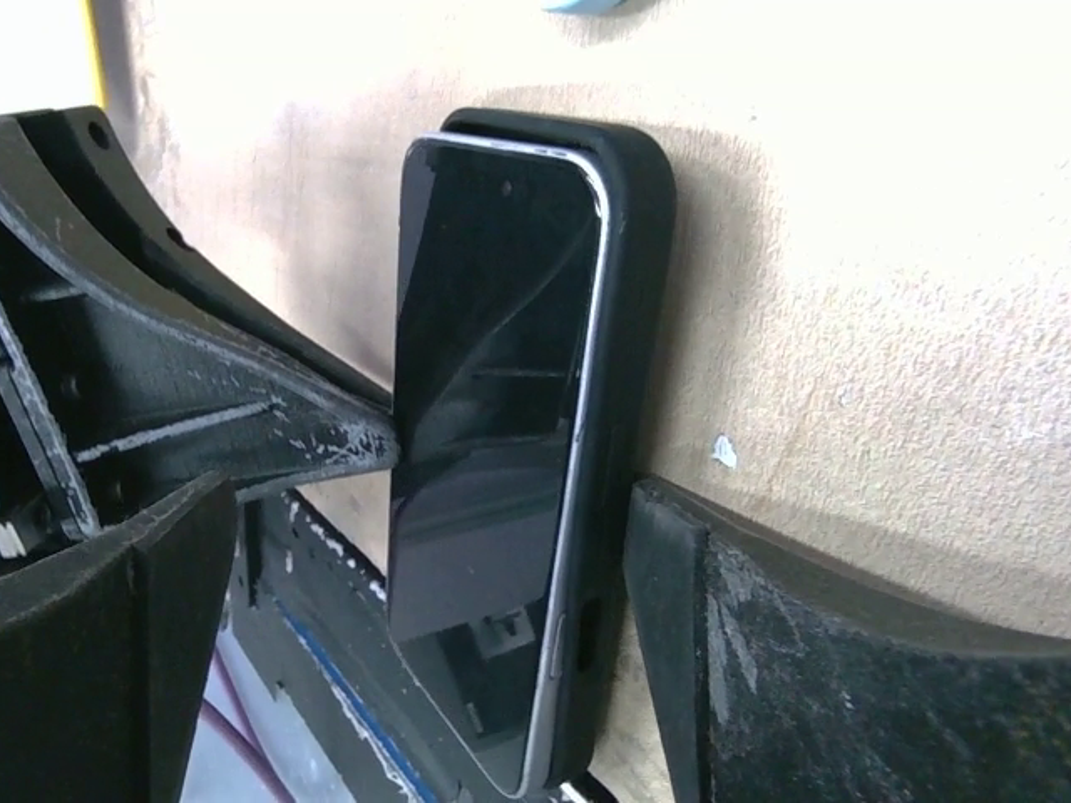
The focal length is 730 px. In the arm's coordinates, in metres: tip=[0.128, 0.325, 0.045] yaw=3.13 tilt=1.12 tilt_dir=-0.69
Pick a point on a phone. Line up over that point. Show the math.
Phone: pixel (521, 368)
Where the gripper would land: (495, 471)
Gap right in the image ≈ 0.008 m
Gap up in the image ≈ 0.024 m
Image right, in the arm's axes = (cos(yaw), sin(yaw)) = (cos(3.13), sin(3.13)) = (-1.000, 0.012)
Image up, in the arm's axes = (-sin(yaw), cos(yaw)) = (-0.012, -1.000)
Move = gap right × image right + gap up × image up = 0.008 × (-1.000, 0.012) + 0.024 × (-0.012, -1.000) = (-0.008, -0.024) m
Goal = tip + move = (0.128, 0.325) + (-0.008, -0.024) = (0.120, 0.301) m
Distance to move = √((-0.008)² + (-0.024)²) = 0.025 m
Lined up before the move (within 0.02 m)? 0.025 ≥ 0.02, so no
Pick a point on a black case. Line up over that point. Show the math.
Black case: pixel (630, 158)
Where the gripper would land: (495, 471)
Gap right in the image ≈ 0.028 m
Gap up in the image ≈ 0.063 m
Image right, in the arm's axes = (cos(yaw), sin(yaw)) = (cos(3.13), sin(3.13)) = (-1.000, 0.012)
Image up, in the arm's axes = (-sin(yaw), cos(yaw)) = (-0.012, -1.000)
Move = gap right × image right + gap up × image up = 0.028 × (-1.000, 0.012) + 0.063 × (-0.012, -1.000) = (-0.029, -0.063) m
Goal = tip + move = (0.128, 0.325) + (-0.029, -0.063) = (0.099, 0.262) m
Distance to move = √((-0.029)² + (-0.063)²) = 0.069 m
Lined up before the move (within 0.02 m)? 0.069 ≥ 0.02, so no
